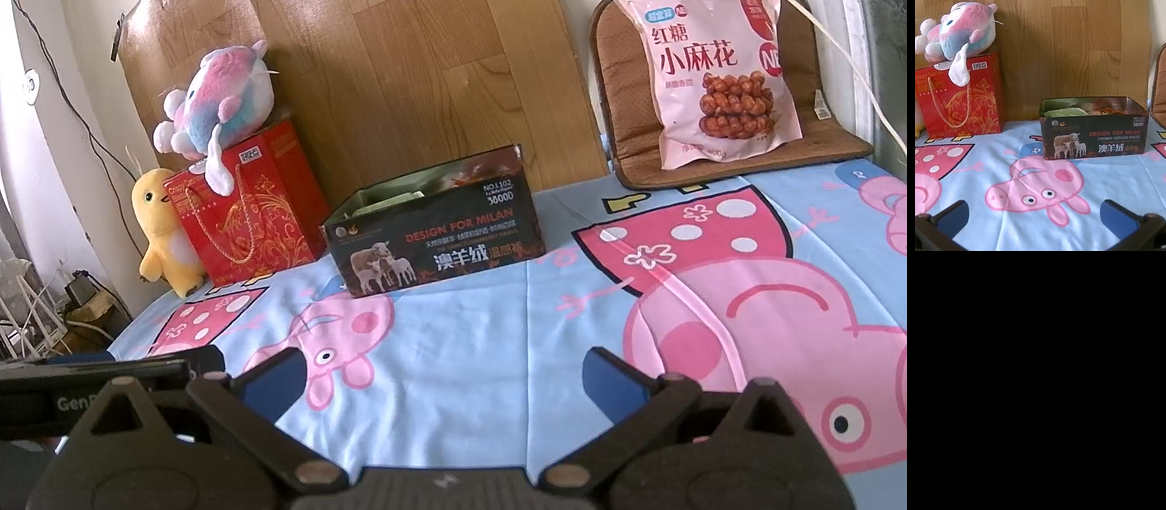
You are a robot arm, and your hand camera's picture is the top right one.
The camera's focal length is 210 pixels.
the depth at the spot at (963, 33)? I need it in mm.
378 mm.

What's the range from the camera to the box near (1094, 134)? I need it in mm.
353 mm.

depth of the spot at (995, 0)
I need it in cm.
46.2 cm.

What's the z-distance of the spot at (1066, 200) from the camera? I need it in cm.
27.8 cm.

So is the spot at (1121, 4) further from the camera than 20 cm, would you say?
Yes.

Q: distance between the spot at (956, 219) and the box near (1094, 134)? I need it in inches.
11.2 in.

